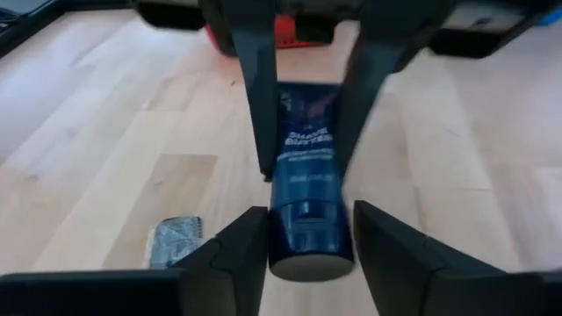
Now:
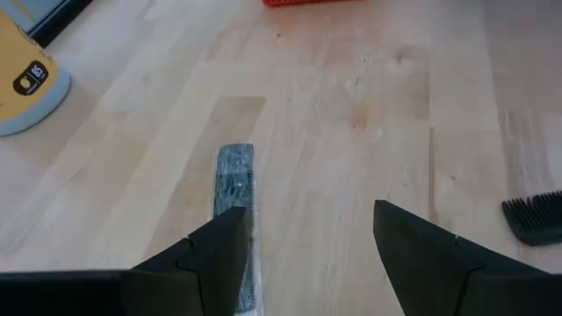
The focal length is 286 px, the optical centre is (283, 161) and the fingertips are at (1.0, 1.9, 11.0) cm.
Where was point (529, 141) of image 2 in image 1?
[529, 200]
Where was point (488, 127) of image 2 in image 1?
[478, 185]
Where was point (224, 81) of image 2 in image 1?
[168, 135]
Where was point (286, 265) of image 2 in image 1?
out of view
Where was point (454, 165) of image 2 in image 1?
[451, 232]
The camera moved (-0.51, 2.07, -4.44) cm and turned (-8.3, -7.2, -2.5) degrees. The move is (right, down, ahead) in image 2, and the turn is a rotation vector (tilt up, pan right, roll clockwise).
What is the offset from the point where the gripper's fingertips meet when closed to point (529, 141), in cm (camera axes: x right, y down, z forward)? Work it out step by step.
Match in image 1: (529, 200)
Lens distortion: small
With the camera's turn undone = (529, 200) rotated by (8.3, 7.2, 2.5) degrees = (594, 173)
Disparity in x = 594 - 529 = 65 px
Pixels from centre = 594 - 283 = 311 px
Depth = (focal length * move right - pixels from centre * move ahead) / disparity = (286 * (-0.51) - 311 * (-4.44)) / 65 = (-145.86 - (-1380.84)) / 65 = 1234.98 / 65 = 19.0 cm
Right of the camera ~ 16.7 cm
Down from the camera ~ -1.3 cm
From the fingertips = (right, down, depth) - fingertips = (16.7, -1.3, 19.0) - (1.0, 1.9, 11.0) = (15.7, -3.2, 8.0) cm
Between the fingers? no
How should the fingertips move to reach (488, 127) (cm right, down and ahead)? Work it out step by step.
Match in image 1: (478, 185)
Lens distortion: small
With the camera's turn undone = (478, 185) rotated by (8.3, 7.2, 2.5) degrees = (534, 154)
Disparity in x = 534 - 488 = 46 px
Pixels from centre = 534 - 283 = 251 px
Depth = (focal length * move right - pixels from centre * move ahead) / disparity = (286 * (-0.51) - 251 * (-4.44)) / 46 = (-145.86 - (-1114.44)) / 46 = 968.58 / 46 = 21.1 cm
Right of the camera ~ 15.4 cm
Down from the camera ~ -2.5 cm
From the fingertips = (right, down, depth) - fingertips = (15.4, -2.5, 21.1) - (1.0, 1.9, 11.0) = (14.4, -4.4, 10.1) cm
Between the fingers? no
